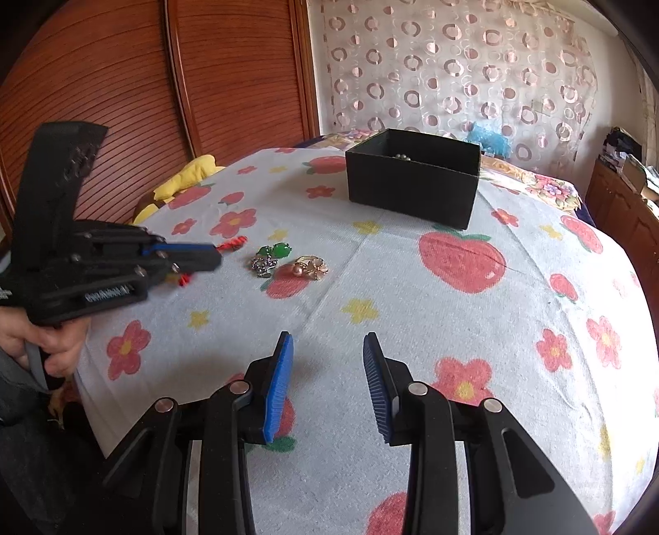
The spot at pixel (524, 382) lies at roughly 4.3 in from the camera.
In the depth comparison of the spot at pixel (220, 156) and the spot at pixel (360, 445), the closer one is the spot at pixel (360, 445).
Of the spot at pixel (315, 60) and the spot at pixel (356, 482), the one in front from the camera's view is the spot at pixel (356, 482).
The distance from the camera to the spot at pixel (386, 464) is 3.7 in.
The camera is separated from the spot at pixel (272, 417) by 2.7 in.
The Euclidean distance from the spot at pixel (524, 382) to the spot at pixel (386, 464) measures 3.8 in.
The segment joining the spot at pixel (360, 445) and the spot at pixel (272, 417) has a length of 2.4 in.
